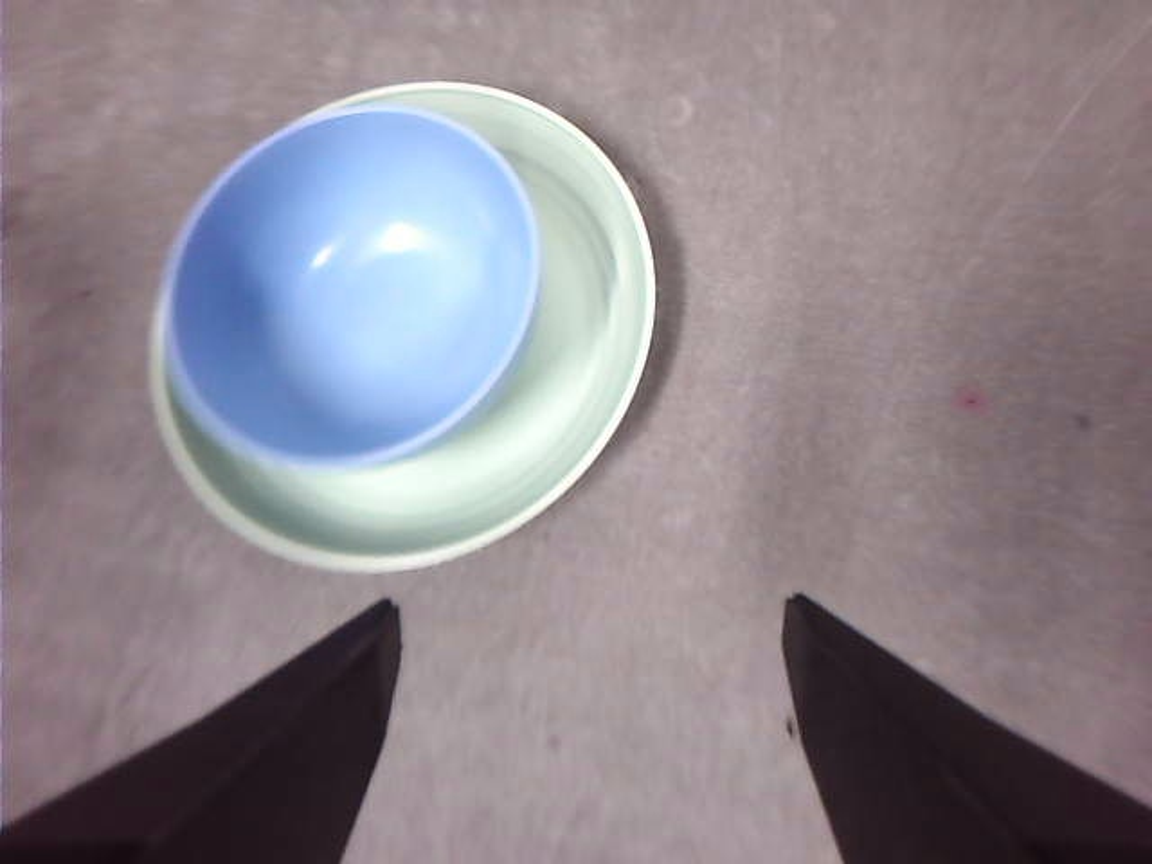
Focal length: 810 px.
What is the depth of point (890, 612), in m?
0.28
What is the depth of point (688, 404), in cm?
31.4
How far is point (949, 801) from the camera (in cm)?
7.6
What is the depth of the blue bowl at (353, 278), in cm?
31.4
